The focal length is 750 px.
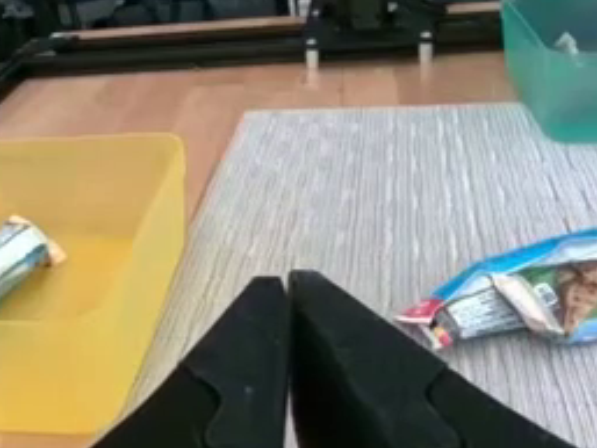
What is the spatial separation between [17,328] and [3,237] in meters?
0.133

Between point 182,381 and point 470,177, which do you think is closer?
point 182,381

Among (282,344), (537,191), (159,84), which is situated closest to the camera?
(282,344)

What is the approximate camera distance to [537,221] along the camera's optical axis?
1.524 feet

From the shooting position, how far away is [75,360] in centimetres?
30.1

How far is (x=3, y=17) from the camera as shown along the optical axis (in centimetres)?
223.2

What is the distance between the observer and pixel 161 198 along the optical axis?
38.1 centimetres

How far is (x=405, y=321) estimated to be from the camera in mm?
383

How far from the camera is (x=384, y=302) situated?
1.323ft

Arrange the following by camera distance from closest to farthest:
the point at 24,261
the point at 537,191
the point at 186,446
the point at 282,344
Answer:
the point at 186,446, the point at 282,344, the point at 24,261, the point at 537,191

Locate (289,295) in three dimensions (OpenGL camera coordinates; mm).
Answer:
(-2, -9, -98)

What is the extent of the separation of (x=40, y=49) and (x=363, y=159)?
17.44 inches

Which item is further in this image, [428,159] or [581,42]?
[581,42]

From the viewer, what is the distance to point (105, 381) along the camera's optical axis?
1.035 feet

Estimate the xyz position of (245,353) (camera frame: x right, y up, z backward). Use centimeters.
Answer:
(-0.6, -1.3, -7.8)

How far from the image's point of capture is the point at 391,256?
44.3 cm

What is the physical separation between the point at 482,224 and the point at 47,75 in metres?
0.511

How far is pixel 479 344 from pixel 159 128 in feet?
1.163

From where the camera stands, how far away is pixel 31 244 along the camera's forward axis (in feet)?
1.365

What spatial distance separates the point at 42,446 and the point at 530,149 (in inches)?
15.10

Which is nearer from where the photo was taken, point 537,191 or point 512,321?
point 512,321

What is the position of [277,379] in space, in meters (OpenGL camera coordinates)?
(-0.002, -0.015, -0.074)

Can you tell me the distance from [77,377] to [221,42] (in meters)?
0.555
